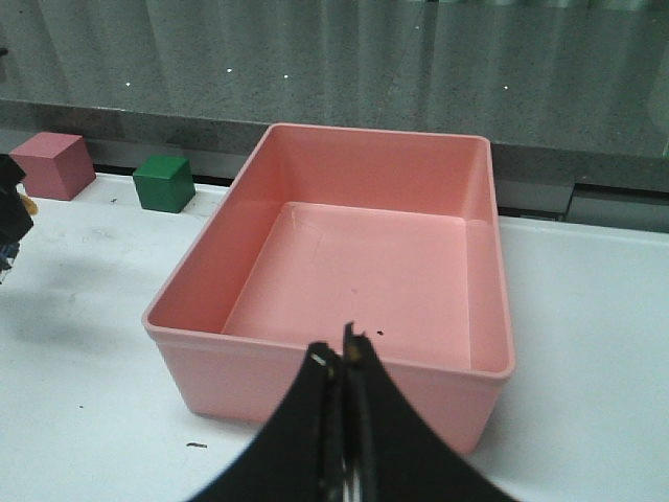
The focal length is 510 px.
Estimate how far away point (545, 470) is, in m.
0.363
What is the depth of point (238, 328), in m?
0.463
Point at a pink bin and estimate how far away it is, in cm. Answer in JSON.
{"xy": [366, 227], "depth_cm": 58.0}
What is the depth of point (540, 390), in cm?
41.5
